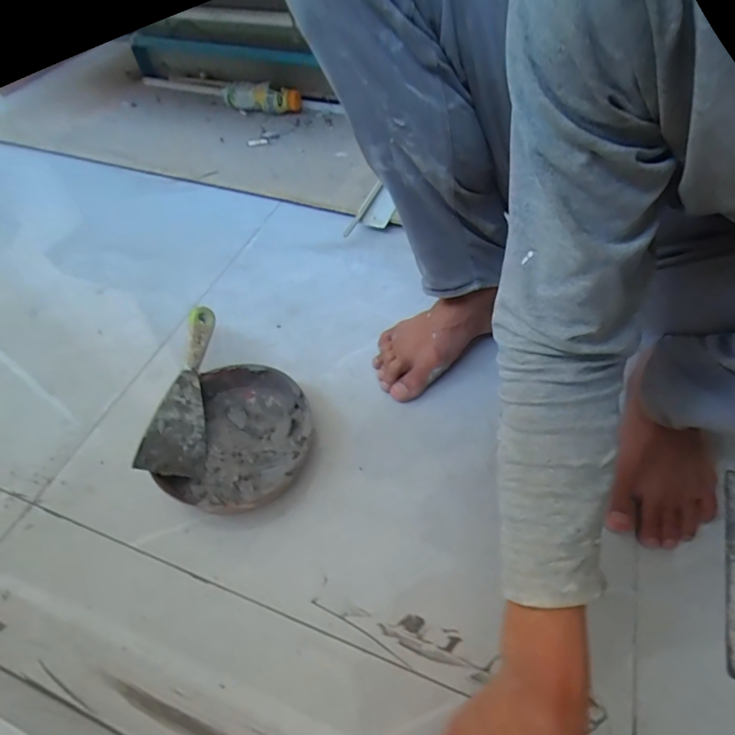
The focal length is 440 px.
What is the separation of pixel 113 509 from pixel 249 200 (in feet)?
1.87

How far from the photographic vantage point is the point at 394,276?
2.142 feet

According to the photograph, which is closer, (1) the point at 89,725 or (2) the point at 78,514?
(1) the point at 89,725

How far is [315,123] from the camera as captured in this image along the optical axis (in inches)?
36.81

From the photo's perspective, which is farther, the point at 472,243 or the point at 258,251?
the point at 258,251

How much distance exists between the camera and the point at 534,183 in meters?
0.27

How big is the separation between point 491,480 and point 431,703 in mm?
203

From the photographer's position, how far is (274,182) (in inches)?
31.69

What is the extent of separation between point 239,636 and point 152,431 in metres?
0.22

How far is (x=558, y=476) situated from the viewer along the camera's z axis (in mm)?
307

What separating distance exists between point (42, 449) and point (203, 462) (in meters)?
0.20

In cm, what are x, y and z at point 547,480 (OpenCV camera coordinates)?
(12.7, 8.0, 30.9)

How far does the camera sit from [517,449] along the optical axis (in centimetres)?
32.2

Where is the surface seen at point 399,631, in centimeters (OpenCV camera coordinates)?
(2.9, 23.6, 38.9)

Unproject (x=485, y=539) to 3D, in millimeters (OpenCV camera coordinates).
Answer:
(116, 169, 429)

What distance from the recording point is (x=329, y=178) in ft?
2.68

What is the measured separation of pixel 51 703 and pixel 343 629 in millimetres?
244

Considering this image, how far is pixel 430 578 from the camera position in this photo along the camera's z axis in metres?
0.42

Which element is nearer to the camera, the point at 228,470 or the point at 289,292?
the point at 228,470

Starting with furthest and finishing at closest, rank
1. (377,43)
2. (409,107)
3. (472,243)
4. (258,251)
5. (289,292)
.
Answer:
(258,251), (289,292), (472,243), (409,107), (377,43)

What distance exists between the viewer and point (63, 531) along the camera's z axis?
1.484ft

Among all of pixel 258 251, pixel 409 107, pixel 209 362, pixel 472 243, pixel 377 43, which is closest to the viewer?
pixel 377 43

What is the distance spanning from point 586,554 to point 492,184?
327mm
